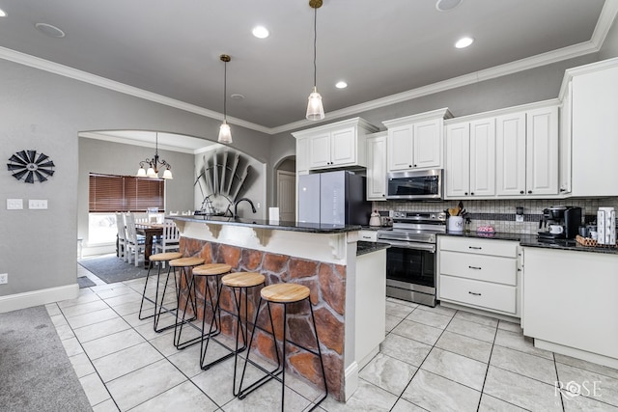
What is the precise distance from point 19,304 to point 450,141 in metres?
5.47

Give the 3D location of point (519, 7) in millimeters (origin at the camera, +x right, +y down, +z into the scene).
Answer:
(1782, -1680, 2301)

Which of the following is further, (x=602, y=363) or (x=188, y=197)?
(x=188, y=197)

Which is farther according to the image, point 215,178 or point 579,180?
point 215,178

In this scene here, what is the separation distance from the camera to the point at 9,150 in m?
3.08

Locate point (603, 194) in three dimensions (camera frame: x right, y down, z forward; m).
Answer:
(2.37, -0.09, 2.20)

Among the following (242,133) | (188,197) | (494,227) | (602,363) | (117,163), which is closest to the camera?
(602,363)

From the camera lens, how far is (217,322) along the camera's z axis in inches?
104

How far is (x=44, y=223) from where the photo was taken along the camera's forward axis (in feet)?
10.9

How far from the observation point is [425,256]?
326cm

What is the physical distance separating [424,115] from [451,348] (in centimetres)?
268

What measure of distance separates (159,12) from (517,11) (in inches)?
122

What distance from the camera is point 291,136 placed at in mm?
5625

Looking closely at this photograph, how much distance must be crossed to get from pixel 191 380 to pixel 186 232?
174 centimetres

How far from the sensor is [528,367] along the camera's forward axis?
207 cm

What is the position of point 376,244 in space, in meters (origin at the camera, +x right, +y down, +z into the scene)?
(0.53, 0.31, 2.17)

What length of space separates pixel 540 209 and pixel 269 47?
11.6 ft

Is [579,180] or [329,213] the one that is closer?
[579,180]

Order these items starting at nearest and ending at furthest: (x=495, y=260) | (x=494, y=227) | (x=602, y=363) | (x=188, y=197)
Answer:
(x=602, y=363) → (x=495, y=260) → (x=494, y=227) → (x=188, y=197)

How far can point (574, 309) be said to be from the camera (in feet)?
7.13

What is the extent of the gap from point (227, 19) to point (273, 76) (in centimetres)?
113

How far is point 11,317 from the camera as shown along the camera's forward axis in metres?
2.90

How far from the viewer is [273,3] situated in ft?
7.50
